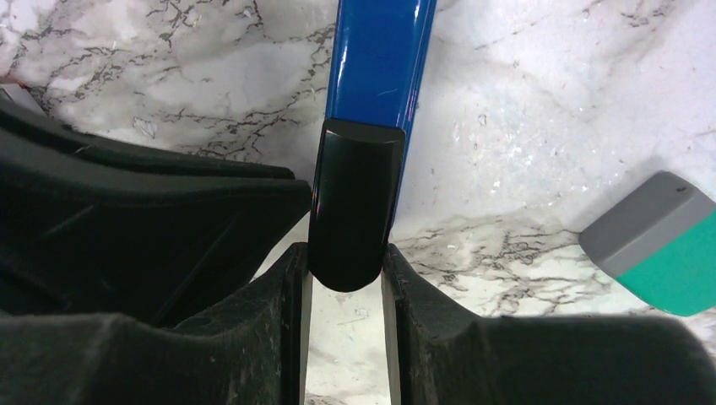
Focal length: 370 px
Operator: If I'm looking through this camera, how far away is the surface at column 409, row 21? Give it in mm. Roughly is fine. Reply in plain English.
Robot: It's about 98 millimeters away.
Operator: If I'm looking through this camera, how far away is the surface at column 263, row 267? Give it in mm. Roughly is fine. Reply in plain English.
Robot: It's about 189 millimeters away.
Operator: If I'm looking through this camera, how far away is the surface at column 345, row 337? Give it in mm. Roughly is fine. Reply in plain English.
Robot: It's about 210 millimeters away.
Operator: If I'm looking through this camera, how far away is the surface at column 313, row 354? Give it in mm. Roughly is fine. Reply in plain English.
Robot: It's about 220 millimeters away.
Operator: If I'm looking through this camera, how far away is the surface at column 433, row 53? Give it in mm. Roughly is fine. Reply in plain English.
Robot: It's about 137 millimeters away.
Operator: If I'm looking through this camera, how far away is the surface at column 629, row 92? Give it in mm. Roughly is fine. Reply in plain English.
Robot: It's about 133 millimeters away.
